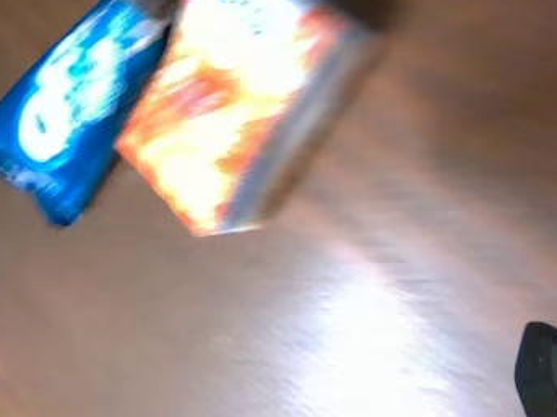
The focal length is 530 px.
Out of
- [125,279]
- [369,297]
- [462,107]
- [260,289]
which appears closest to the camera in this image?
[462,107]

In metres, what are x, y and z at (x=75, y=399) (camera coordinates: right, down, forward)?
(-0.102, 0.096, 0.259)

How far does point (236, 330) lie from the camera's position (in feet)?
0.65

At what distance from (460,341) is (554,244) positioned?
37 mm

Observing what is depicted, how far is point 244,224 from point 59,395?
0.17m

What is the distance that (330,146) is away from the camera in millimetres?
167

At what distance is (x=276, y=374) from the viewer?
0.624ft

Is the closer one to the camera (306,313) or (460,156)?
(460,156)

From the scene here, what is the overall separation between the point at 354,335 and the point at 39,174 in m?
0.14

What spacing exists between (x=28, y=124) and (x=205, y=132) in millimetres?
88

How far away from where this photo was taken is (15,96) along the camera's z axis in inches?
7.83

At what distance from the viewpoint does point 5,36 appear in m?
0.25

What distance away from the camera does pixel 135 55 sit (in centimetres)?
16.8

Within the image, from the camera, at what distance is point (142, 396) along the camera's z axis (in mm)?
231

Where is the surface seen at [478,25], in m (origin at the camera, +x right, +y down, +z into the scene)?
(0.052, -0.048, 0.140)

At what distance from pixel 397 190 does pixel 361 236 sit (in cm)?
1.8

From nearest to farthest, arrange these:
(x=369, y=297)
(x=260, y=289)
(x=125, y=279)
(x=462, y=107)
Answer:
(x=462, y=107), (x=369, y=297), (x=260, y=289), (x=125, y=279)

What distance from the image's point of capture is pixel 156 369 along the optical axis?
22.3 cm

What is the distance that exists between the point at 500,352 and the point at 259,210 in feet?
0.27

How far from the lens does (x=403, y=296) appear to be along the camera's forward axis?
0.529 ft

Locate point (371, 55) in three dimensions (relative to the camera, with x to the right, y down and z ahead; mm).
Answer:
(27, -45, 157)

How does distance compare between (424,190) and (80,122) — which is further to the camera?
(80,122)

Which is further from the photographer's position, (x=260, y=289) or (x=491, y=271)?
(x=260, y=289)
